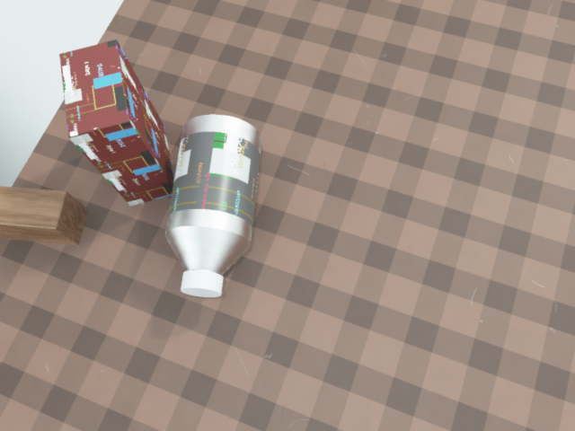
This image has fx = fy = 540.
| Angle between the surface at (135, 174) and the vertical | 0 degrees |
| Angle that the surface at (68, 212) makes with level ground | 90 degrees |
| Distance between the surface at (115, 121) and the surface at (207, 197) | 8 cm |
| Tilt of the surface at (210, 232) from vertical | 51 degrees |
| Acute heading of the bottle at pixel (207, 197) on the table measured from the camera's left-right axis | 86 degrees |
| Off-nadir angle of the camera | 22 degrees |
